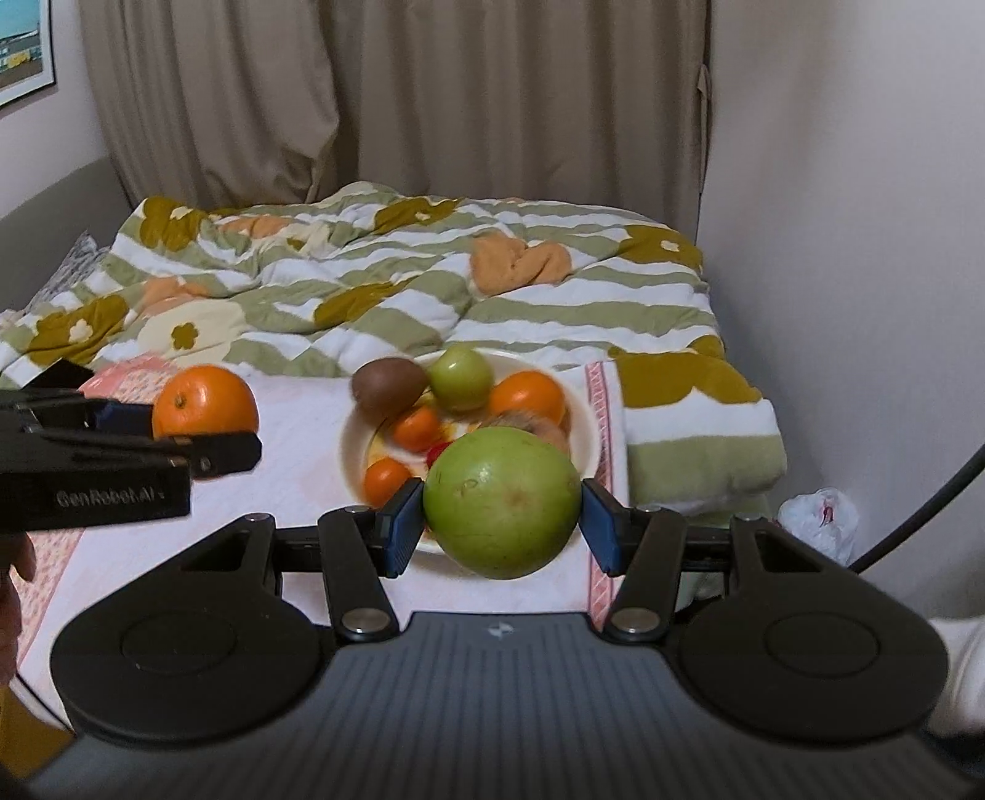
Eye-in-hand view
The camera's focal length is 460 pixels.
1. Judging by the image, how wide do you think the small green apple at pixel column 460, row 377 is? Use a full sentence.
Edge to edge, the small green apple at pixel column 460, row 377 spans 52 millimetres.
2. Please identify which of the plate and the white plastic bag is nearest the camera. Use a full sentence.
In this photo, of the plate and the white plastic bag, the one closer to the camera is the plate.
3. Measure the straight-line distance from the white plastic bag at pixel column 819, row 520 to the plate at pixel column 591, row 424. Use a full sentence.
In the real scene, the white plastic bag and the plate are separated by 507 millimetres, point to point.
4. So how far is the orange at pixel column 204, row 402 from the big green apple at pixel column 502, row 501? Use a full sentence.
The direct distance between the orange and the big green apple at pixel column 502, row 501 works out to 146 millimetres.
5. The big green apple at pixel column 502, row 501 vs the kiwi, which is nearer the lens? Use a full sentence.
Between the big green apple at pixel column 502, row 501 and the kiwi, the one that comes first in depth is the big green apple.
